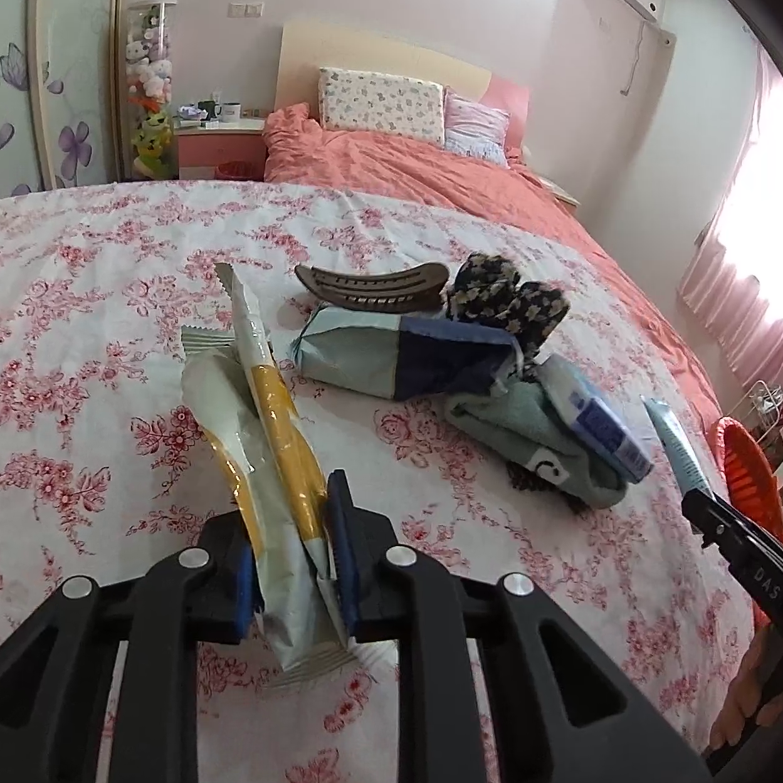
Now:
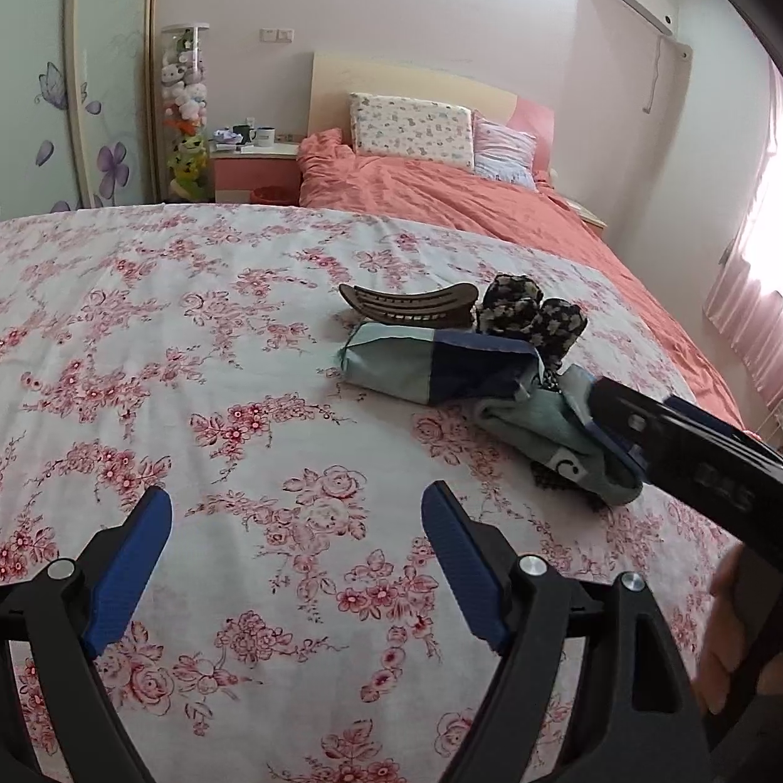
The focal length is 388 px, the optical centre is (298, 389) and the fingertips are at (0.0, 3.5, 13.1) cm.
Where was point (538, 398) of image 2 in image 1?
[516, 392]
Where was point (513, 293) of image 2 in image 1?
[487, 275]
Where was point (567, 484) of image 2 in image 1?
[547, 486]
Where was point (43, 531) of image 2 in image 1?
out of view
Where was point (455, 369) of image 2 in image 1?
[424, 361]
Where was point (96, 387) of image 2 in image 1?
[35, 390]
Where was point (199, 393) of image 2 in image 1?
[140, 393]
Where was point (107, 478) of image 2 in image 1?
[45, 494]
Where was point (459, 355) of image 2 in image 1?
[428, 345]
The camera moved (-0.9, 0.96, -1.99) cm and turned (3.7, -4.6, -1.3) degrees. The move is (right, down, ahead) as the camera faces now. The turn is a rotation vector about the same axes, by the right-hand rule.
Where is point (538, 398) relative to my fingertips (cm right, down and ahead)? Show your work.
Same point in image 1: (516, 392)
Lens distortion: significant, but it mostly cancels in the depth
Corrected for the turn = (516, 392) rotated by (-3.7, 4.6, 1.3) degrees = (559, 423)
Shift in y = 423 - 398 = 25 px
Pixels from centre = 423 - 389 = 34 px
Depth = (focal length * move down - pixels from centre * move ahead) / shift = (388 * 0.96 - 34 * (-1.99)) / 25 = (372.48 - (-67.66)) / 25 = 440.14 / 25 = 17.6 cm
Right of the camera: about 12.7 cm
Down from the camera: about 0.5 cm
From the fingertips = (right, down, depth) - fingertips = (12.7, 0.5, 17.6) - (0.0, 3.5, 13.1) = (12.7, -3.0, 4.5) cm
Between the fingers? no
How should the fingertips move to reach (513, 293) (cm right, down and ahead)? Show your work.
Same point in image 1: (487, 275)
Lens distortion: too large to triangulate
Estimated depth: about 21.2 cm
Right of the camera: about 13.5 cm
Down from the camera: about -6.0 cm
From the fingertips = (right, down, depth) - fingertips = (13.5, -6.0, 21.2) - (0.0, 3.5, 13.1) = (13.5, -9.5, 8.1) cm
Between the fingers? no
